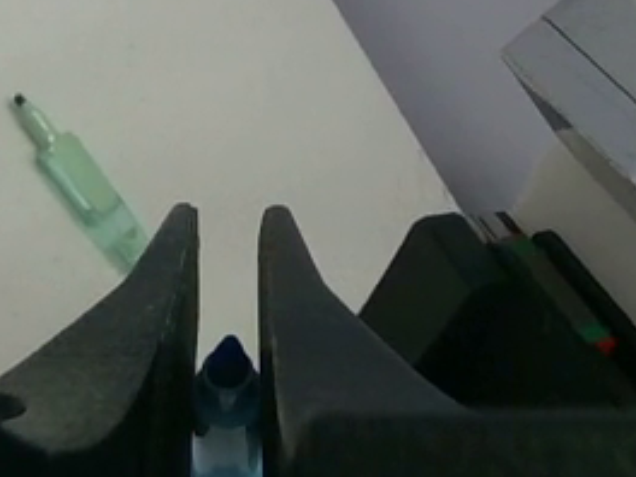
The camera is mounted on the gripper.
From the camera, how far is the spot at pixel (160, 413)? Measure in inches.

~3.7 inches

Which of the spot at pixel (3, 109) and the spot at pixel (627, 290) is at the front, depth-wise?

The spot at pixel (627, 290)

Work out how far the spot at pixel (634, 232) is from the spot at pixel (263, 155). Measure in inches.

~18.4 inches

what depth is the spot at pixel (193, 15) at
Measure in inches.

~24.6 inches

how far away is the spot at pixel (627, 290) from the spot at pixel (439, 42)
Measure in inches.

~25.1 inches

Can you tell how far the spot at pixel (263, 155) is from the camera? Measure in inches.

~24.8 inches

